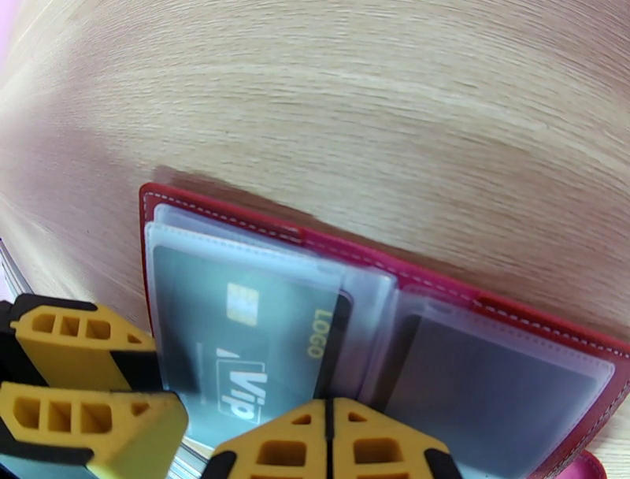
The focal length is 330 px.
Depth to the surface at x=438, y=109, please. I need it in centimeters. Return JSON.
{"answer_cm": 6}

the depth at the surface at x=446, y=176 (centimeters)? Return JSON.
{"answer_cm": 6}

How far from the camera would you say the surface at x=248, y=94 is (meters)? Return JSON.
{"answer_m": 0.08}

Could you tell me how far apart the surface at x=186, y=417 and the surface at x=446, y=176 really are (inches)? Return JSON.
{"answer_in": 4}

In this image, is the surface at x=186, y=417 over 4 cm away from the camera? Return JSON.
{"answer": true}

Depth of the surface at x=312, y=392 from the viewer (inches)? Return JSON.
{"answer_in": 3}

